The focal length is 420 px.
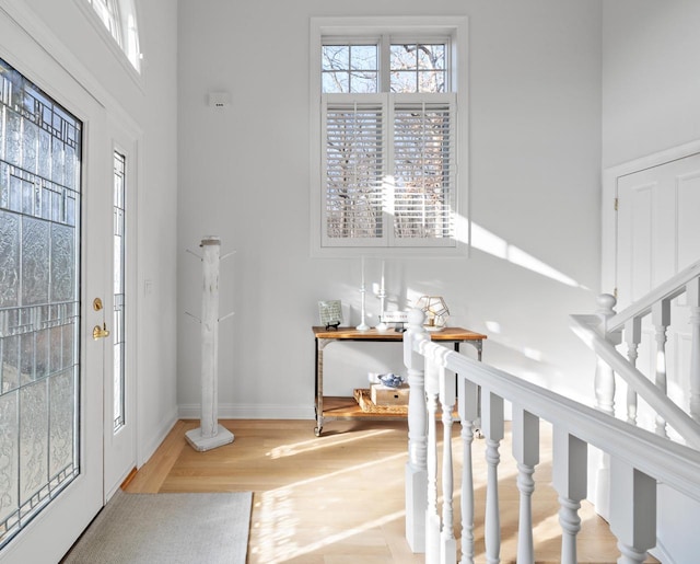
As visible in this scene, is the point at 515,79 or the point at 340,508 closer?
the point at 340,508

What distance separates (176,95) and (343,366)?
8.08 ft

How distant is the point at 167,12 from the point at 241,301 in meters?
2.15

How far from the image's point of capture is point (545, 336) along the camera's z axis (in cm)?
334

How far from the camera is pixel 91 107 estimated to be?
1878 millimetres

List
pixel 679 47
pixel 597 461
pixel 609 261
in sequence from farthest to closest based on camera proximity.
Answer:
1. pixel 609 261
2. pixel 679 47
3. pixel 597 461

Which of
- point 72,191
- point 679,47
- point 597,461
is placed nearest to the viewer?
point 72,191

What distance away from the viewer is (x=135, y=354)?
2.41 metres

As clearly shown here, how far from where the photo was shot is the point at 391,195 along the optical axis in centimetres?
336

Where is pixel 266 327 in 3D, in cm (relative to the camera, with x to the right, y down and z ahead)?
(-66, 36, 330)

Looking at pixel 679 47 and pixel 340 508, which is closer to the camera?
pixel 340 508

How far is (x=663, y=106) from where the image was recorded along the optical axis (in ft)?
9.19

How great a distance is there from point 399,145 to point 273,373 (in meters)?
2.07

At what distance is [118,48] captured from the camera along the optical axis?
6.98ft

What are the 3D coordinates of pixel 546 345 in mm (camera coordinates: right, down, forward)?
(1561, 505, 3344)

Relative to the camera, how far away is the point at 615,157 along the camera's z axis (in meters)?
3.21

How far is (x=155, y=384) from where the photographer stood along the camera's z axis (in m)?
2.78

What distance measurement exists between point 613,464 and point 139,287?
8.03ft

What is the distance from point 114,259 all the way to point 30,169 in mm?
773

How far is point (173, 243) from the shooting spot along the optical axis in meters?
3.18

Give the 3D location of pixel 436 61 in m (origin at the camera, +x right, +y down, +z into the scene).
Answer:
(0.72, -1.82, 3.48)

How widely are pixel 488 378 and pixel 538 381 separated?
2.63 meters

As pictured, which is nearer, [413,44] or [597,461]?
[597,461]
